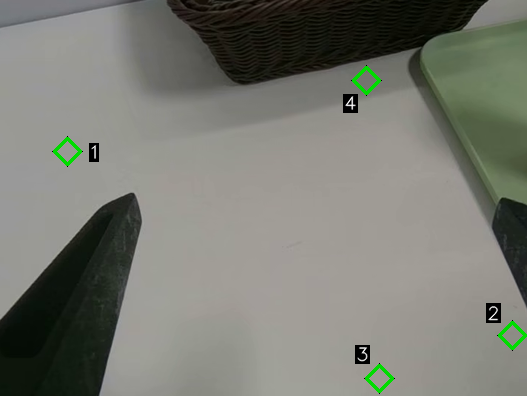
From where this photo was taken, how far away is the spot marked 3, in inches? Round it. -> 11
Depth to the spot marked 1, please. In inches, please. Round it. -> 17
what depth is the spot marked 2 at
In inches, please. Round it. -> 11
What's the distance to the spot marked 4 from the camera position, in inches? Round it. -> 17
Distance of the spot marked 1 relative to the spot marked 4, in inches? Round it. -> 11
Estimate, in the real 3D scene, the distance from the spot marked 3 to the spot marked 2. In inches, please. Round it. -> 4
